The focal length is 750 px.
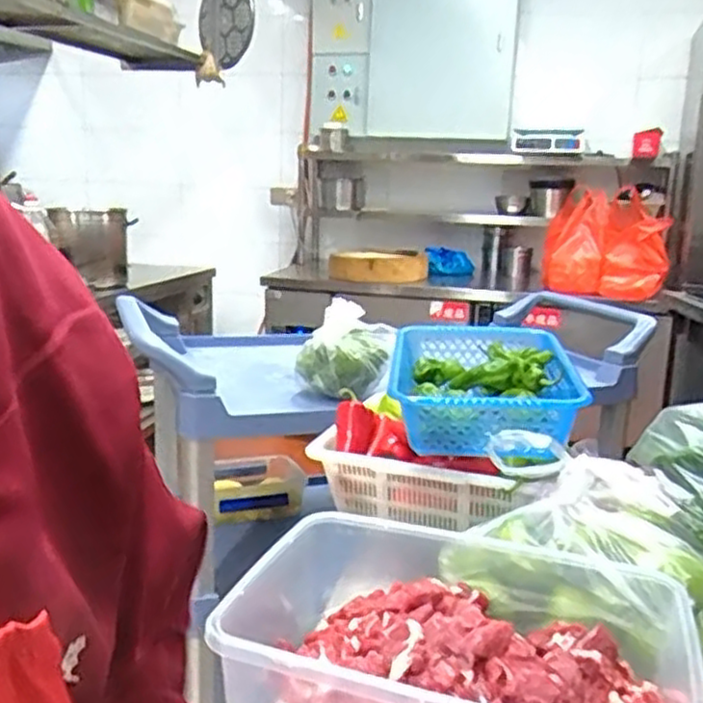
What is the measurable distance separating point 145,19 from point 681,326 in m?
1.812

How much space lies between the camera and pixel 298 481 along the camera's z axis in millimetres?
1549

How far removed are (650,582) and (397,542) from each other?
299mm

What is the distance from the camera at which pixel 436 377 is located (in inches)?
38.19

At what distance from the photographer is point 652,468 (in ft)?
2.745

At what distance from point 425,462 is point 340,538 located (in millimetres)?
136

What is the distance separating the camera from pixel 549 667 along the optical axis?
1.848ft

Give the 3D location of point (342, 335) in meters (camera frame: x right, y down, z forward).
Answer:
(-0.015, -0.026, 1.224)

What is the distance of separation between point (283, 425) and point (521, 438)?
0.597 m

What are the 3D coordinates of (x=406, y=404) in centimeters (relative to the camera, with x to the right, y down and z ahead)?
(5.7, 5.5, 77.3)

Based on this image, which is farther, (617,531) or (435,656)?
(617,531)

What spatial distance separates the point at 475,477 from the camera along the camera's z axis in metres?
0.834

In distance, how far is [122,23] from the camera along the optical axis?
2.252 m

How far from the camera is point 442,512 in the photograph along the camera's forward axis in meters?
0.865

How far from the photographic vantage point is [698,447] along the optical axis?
2.666 ft

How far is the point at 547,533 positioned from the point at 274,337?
2.701 ft

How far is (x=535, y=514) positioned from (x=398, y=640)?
0.706 ft

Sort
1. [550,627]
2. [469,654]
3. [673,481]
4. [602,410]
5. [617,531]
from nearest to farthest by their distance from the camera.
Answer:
[469,654]
[550,627]
[617,531]
[673,481]
[602,410]

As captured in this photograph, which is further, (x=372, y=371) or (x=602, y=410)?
(x=602, y=410)

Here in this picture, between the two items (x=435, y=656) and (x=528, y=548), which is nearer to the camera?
(x=435, y=656)

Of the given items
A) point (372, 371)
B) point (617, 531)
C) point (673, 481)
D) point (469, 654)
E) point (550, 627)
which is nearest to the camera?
point (469, 654)

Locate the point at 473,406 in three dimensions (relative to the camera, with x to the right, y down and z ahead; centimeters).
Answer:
(12.6, 5.7, 77.2)

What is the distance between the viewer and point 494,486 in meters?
0.825
